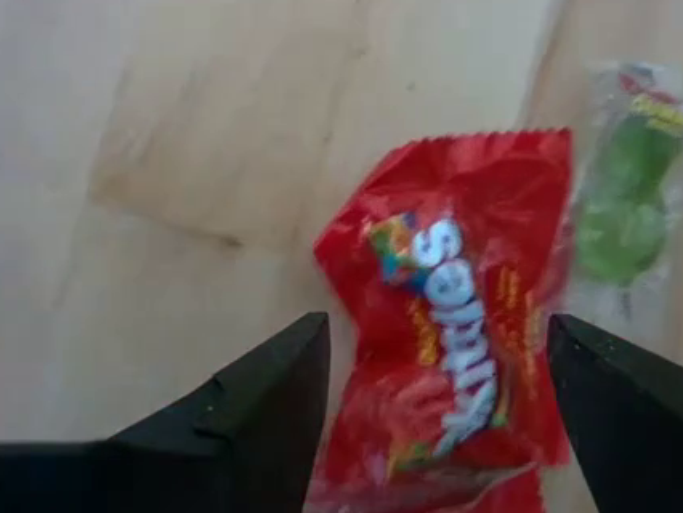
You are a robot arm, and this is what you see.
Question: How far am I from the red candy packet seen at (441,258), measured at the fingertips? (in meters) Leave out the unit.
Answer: 0.016

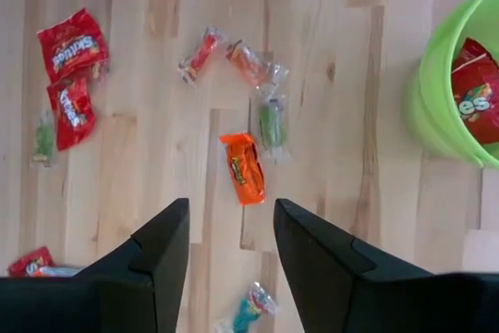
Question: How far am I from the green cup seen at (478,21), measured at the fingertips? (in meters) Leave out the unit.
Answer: 0.280

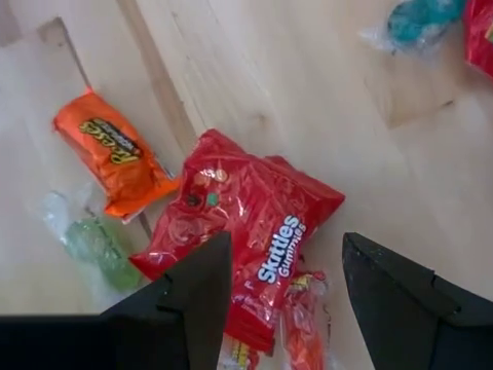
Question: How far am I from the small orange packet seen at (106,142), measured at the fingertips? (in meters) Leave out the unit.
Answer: 0.111

